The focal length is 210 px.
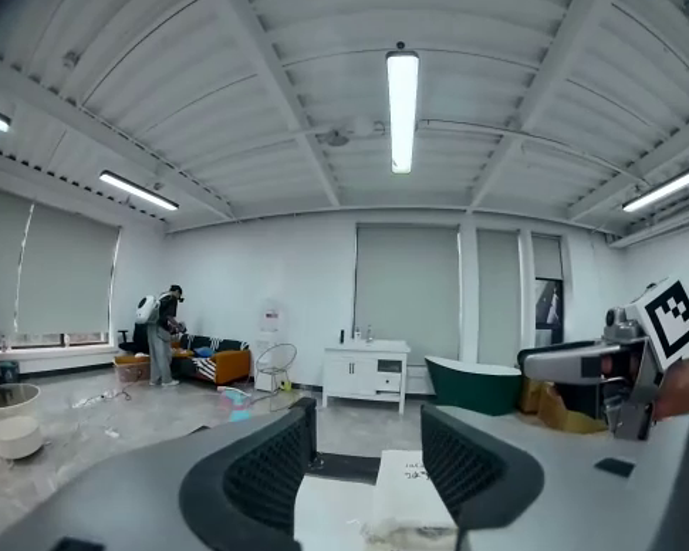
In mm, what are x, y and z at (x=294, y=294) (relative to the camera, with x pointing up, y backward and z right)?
(-272, -3100, -729)

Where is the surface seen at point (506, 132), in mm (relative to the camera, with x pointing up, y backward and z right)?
(1197, -1313, 1247)

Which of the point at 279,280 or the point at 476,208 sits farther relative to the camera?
the point at 279,280

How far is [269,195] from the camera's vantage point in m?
3.116

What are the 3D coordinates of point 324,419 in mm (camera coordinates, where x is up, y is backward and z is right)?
(-1494, -1928, -232)

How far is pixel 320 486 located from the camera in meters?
0.359

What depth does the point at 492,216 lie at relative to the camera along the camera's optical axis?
2763mm

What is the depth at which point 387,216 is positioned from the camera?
3098mm

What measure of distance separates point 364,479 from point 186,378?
353.3cm

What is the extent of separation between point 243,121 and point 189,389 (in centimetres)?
318.1

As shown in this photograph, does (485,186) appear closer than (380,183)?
Yes

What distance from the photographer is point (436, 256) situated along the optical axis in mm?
2916

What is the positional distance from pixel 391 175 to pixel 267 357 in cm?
280.6

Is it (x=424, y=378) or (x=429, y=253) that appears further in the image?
(x=429, y=253)

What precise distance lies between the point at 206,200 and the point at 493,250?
4.247 meters

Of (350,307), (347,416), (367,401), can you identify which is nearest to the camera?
(347,416)

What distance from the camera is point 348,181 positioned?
8.944 ft

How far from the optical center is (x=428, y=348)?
2.655 metres

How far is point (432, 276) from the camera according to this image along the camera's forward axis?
9.403 ft

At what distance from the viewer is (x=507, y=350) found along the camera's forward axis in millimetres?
2397

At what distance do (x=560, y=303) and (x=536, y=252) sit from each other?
0.945 meters

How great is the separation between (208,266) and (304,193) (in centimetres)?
213.1

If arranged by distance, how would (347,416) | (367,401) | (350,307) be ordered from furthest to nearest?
(350,307) > (367,401) > (347,416)
